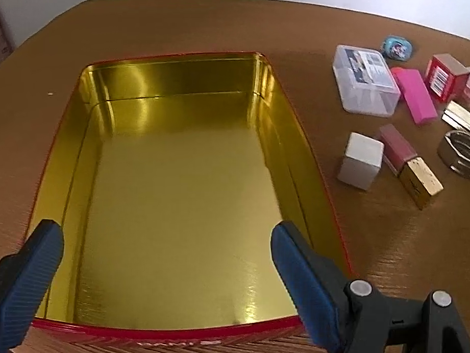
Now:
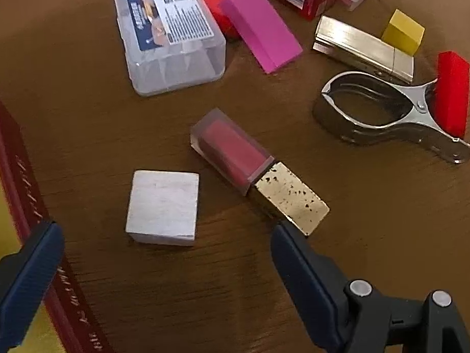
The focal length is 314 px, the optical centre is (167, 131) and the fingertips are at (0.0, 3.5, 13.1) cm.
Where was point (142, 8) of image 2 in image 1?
[356, 62]
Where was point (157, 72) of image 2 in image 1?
[356, 100]
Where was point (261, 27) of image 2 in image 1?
[417, 94]
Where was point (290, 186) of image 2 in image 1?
[424, 169]
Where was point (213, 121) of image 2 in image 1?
[388, 129]
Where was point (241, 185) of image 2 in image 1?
[398, 164]
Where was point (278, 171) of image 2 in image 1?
[419, 161]
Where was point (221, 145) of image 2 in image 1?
[391, 141]
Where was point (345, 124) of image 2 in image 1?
[455, 156]
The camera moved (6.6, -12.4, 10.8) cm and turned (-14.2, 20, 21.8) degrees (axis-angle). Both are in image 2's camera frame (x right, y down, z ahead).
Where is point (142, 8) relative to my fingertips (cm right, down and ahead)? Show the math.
Match in image 1: (356, 62)
Lens distortion: too large to triangulate
Depth: about 20.9 cm
Right of the camera: about -1.7 cm
Down from the camera: about -8.6 cm
Offset = (right, down, depth) - fingertips = (-1.7, -8.6, 20.9) - (0.0, 3.5, 13.1) = (-1.7, -12.1, 7.8) cm
Would closing now pinch that exact spot? no
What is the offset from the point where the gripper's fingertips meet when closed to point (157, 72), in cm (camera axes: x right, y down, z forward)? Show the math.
Match in image 1: (356, 100)
Lens distortion: too large to triangulate
Depth: about 19.6 cm
Right of the camera = (x - centre x) * depth / focal length = (157 - 167) * 19.6 / 314 = -0.6 cm
Down from the camera = (y - centre y) * depth / focal length = (72 - 131) * 19.6 / 314 = -3.7 cm
Offset = (right, down, depth) - fingertips = (-0.6, -3.7, 19.6) - (0.0, 3.5, 13.1) = (-0.6, -7.2, 6.5) cm
Would closing now pinch that exact spot? no
